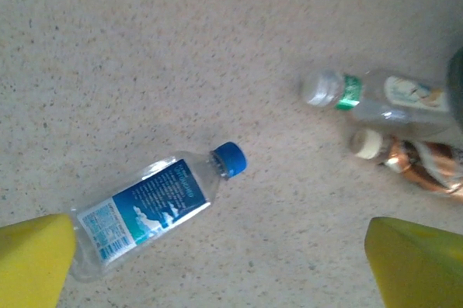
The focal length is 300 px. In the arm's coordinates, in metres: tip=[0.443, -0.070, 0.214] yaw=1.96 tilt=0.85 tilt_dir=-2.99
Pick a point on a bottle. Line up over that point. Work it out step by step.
Bottle: pixel (168, 192)
Spot straight below the gripper: (168, 230)
Offset right in the picture ≈ -0.002 m
Offset up in the picture ≈ 0.029 m
Picture right, in the arm's axes = (cos(yaw), sin(yaw)) = (cos(1.96), sin(1.96)) = (-0.379, 0.925)
Picture up, in the arm's axes = (-sin(yaw), cos(yaw)) = (-0.925, -0.379)
Move = offset right × picture right + offset up × picture up = -0.002 × (-0.379, 0.925) + 0.029 × (-0.925, -0.379) = (-0.026, -0.013) m
Target = tip + move = (0.443, -0.070) + (-0.026, -0.013) = (0.417, -0.083) m
Distance to move = √((-0.026)² + (-0.013)²) = 0.029 m
Lined up to begin with (within 0.02 m)? 0.029 ≥ 0.02, so no
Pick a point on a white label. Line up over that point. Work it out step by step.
White label: pixel (403, 92)
Spot straight below the gripper: (168, 230)
Offset right in the picture ≈ 0.237 m
Offset up in the picture ≈ 0.140 m
Picture right, in the arm's axes = (cos(yaw), sin(yaw)) = (cos(1.96), sin(1.96)) = (-0.379, 0.925)
Picture up, in the arm's axes = (-sin(yaw), cos(yaw)) = (-0.925, -0.379)
Move = offset right × picture right + offset up × picture up = 0.237 × (-0.379, 0.925) + 0.140 × (-0.925, -0.379) = (-0.219, 0.166) m
Target = tip + move = (0.443, -0.070) + (-0.219, 0.166) = (0.224, 0.096) m
Distance to move = √((-0.219)² + 0.166²) = 0.275 m
Lined up to begin with (within 0.02 m)? 0.275 ≥ 0.02, so no
